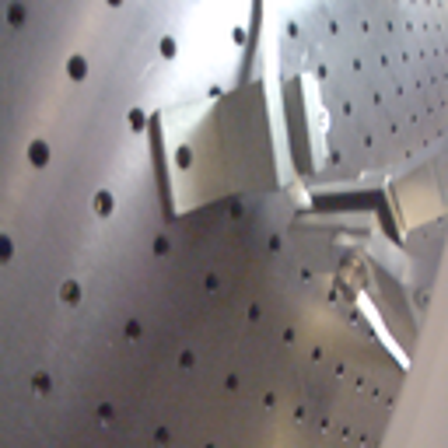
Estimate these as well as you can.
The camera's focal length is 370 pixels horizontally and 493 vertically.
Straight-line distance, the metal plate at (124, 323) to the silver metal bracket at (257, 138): 2.6 in.
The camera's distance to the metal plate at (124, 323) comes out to 4.8 in.
